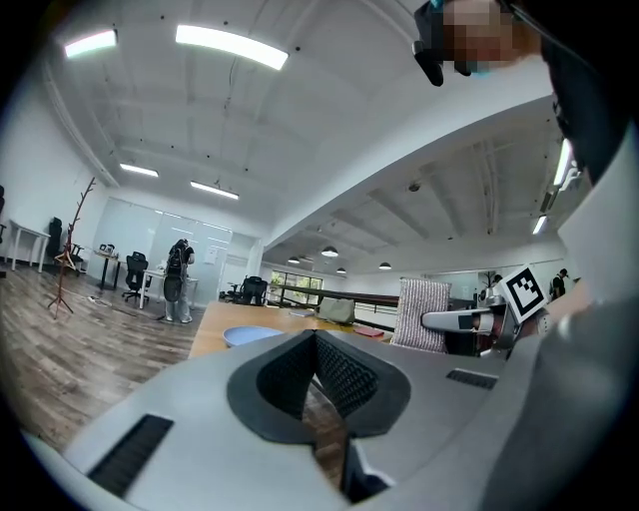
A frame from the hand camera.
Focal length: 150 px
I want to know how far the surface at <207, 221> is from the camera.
Estimated at 12.6 feet.

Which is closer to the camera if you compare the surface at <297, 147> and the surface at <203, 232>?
The surface at <297, 147> is the nearer one.

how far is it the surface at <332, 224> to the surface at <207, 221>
Roughly 13.2 feet in a straight line.

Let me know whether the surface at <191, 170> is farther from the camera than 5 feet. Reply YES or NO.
YES

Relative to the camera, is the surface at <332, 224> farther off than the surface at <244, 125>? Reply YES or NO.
YES

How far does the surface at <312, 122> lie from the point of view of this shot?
Approximately 7.2 feet.

